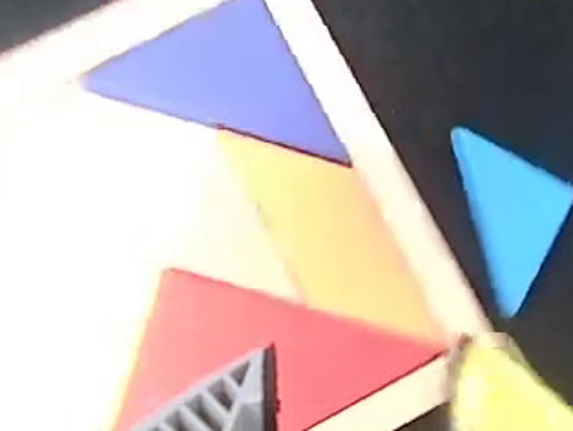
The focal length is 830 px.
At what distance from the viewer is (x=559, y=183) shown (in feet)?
0.686

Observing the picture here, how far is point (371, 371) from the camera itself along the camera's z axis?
0.651 ft

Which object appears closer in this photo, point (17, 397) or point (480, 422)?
point (480, 422)

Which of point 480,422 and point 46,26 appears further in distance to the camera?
point 46,26

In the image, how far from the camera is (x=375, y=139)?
0.672 ft

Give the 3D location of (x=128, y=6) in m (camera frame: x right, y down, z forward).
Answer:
(-0.038, -0.051, 0.206)

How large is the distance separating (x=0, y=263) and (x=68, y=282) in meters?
0.016

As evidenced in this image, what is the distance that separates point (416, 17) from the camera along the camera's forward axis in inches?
8.33

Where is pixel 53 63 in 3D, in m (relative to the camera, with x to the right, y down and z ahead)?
(-0.056, -0.036, 0.203)

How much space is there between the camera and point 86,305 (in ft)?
0.645

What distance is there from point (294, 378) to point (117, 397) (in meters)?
0.042

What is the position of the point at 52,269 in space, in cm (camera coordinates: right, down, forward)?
(-5.5, 1.3, 19.7)

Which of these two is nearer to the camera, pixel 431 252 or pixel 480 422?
pixel 480 422

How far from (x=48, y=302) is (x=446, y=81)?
111 mm

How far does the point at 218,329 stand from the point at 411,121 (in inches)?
2.78

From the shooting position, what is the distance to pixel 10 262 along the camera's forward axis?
0.645 feet

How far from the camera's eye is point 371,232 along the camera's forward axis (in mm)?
204

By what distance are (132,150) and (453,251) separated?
82mm

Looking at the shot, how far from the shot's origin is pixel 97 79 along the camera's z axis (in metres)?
0.203

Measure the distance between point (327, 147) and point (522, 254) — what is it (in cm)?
5.6

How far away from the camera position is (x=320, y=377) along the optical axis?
7.78 inches
